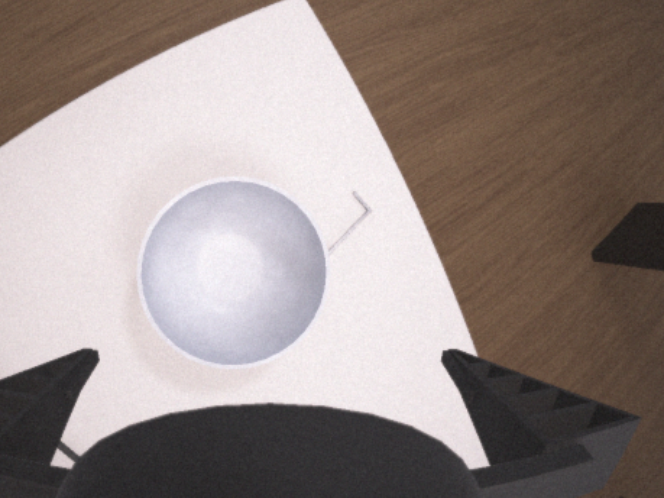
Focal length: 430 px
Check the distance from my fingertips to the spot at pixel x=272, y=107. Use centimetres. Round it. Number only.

25

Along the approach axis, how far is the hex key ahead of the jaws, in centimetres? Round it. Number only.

23

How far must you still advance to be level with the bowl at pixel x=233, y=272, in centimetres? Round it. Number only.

20

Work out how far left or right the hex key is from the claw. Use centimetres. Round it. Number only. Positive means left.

-7

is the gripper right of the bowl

yes

